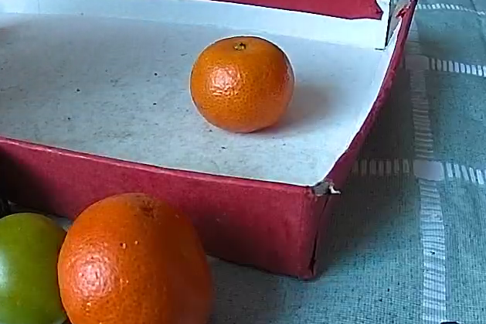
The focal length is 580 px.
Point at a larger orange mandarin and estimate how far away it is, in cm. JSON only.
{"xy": [130, 269], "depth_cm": 13.4}
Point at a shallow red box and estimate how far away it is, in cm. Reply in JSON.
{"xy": [70, 66], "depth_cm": 30.0}
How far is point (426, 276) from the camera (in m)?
0.179
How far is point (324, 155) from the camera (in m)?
0.234
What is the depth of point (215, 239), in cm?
18.0
